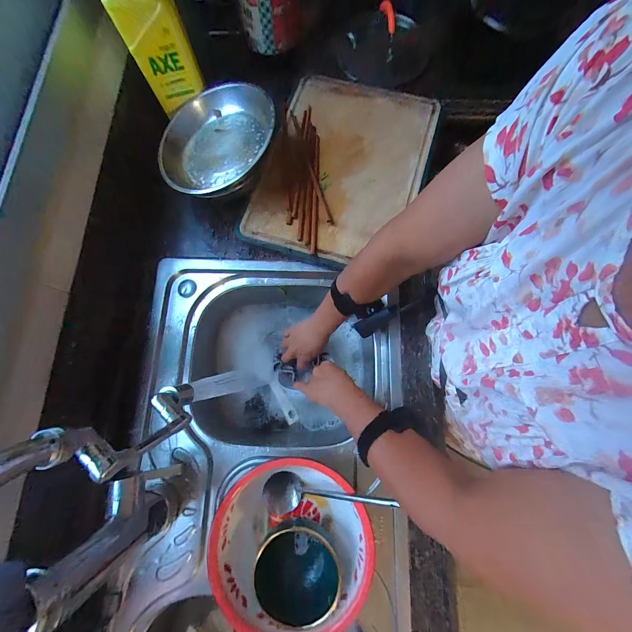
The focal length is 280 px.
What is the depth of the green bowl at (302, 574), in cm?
36.4
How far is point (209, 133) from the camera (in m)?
0.44
